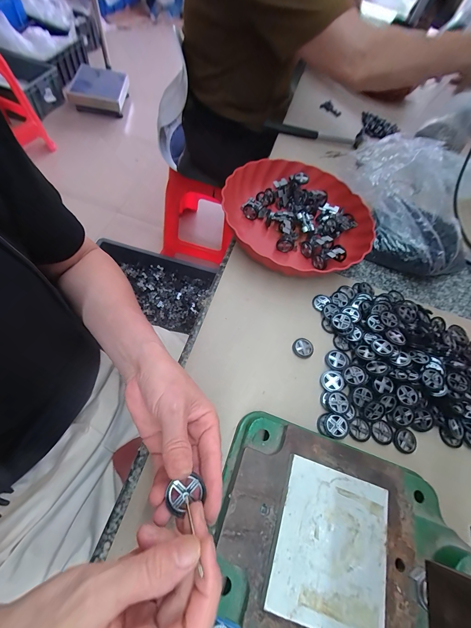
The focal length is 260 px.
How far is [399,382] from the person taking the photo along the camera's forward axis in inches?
12.77

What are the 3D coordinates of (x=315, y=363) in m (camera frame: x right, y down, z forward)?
(0.106, 0.066, 0.346)

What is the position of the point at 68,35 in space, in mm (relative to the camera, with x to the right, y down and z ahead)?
(-1065, -1776, 1664)

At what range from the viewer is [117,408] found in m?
0.415

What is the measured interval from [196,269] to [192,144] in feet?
1.563

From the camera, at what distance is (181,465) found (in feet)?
0.604

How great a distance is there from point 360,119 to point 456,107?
0.779ft

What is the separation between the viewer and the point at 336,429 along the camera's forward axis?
30.5 centimetres

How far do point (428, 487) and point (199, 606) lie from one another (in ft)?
0.866

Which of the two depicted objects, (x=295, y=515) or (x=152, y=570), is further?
(x=295, y=515)

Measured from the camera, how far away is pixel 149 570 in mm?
140

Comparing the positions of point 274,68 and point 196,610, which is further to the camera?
point 274,68

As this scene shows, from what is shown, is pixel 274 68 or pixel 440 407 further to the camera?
pixel 274 68

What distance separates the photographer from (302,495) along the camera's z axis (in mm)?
229

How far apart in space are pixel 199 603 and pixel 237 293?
30.4 cm

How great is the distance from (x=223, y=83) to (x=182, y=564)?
0.809 meters

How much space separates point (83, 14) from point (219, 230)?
1.996 m

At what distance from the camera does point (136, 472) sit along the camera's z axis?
10.29 inches

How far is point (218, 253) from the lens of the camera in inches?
43.50

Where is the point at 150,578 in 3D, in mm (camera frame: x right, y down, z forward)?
(-45, 140, 138)

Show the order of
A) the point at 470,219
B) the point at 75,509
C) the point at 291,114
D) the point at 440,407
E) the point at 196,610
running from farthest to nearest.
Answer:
the point at 291,114, the point at 470,219, the point at 75,509, the point at 440,407, the point at 196,610

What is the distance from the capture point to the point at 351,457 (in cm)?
26.1

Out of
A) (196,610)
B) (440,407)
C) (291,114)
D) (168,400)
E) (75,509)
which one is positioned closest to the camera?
(196,610)
